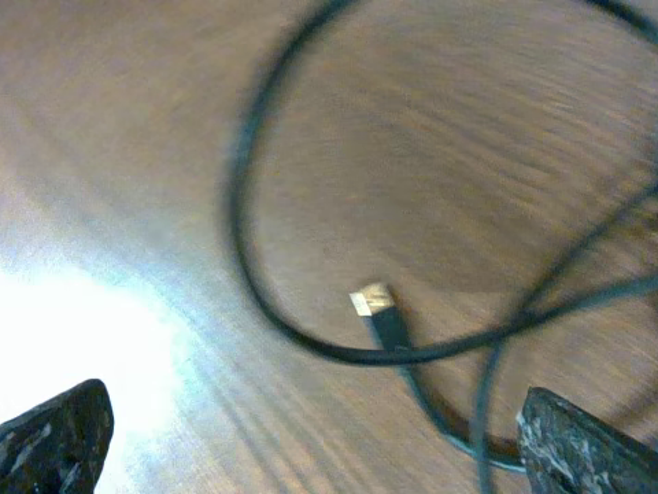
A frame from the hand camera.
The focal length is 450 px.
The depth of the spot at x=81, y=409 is 8.2 centimeters.
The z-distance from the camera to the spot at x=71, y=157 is 30.9 centimeters.
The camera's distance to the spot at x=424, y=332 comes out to 19.5 centimeters.
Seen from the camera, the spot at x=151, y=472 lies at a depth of 22.0 centimeters.
